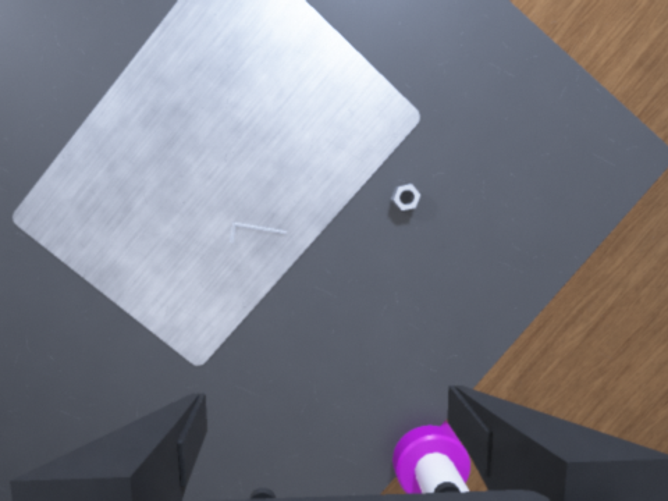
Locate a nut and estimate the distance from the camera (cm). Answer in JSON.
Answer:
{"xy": [412, 201], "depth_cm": 41.8}

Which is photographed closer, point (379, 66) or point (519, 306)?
point (379, 66)

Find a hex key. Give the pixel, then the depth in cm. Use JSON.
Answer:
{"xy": [253, 227], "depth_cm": 40.9}

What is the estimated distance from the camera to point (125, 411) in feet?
1.408

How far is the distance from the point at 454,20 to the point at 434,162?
0.147m

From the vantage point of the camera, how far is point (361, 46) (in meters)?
0.398

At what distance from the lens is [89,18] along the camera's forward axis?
364mm

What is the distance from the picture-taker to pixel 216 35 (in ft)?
1.243

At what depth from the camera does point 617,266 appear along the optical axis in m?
1.186

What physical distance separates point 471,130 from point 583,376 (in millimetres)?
1145

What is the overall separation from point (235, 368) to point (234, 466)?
131 mm

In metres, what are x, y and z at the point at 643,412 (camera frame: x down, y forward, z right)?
(0.515, 1.271, 0.975)

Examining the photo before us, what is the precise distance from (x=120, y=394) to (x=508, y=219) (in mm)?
501

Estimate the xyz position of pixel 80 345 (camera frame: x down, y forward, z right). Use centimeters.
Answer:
(11.2, 41.2, -29.9)

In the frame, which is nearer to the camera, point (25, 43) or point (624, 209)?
point (25, 43)

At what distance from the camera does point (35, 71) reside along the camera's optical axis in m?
0.365

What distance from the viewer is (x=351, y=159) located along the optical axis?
41.3 centimetres

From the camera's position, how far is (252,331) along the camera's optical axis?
0.431 metres
